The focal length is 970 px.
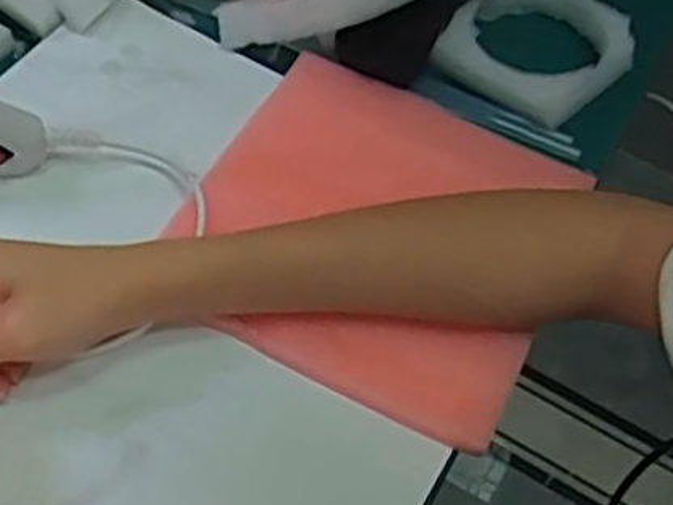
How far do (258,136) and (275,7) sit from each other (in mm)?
81

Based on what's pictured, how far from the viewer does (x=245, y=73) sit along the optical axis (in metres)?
0.54

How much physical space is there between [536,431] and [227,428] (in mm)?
907

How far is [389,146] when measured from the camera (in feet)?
1.68

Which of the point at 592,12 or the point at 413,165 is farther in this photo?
the point at 592,12

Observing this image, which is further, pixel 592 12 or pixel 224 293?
pixel 592 12

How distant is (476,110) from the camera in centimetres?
54.0

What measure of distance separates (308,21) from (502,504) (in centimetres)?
85.7

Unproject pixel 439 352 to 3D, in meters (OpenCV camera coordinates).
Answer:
(0.047, 0.045, 0.439)

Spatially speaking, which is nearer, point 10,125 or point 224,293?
point 224,293

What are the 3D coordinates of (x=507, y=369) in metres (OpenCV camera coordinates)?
(0.077, 0.053, 0.436)

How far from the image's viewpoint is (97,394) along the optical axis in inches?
16.42

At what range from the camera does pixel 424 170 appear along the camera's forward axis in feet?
1.66

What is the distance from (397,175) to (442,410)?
0.441 feet

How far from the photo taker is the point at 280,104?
0.50 m

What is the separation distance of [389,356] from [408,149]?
0.13 meters

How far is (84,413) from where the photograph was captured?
413 millimetres

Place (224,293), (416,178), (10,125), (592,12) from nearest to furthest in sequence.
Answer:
(224,293) → (10,125) → (416,178) → (592,12)

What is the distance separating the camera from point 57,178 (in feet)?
1.58

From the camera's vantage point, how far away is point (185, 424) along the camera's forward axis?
0.41 metres

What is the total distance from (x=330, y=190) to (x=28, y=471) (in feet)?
0.65

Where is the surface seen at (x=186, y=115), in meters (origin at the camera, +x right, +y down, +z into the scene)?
(-0.080, -0.073, 0.518)

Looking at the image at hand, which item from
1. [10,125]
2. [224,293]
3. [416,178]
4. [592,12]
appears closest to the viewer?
[224,293]
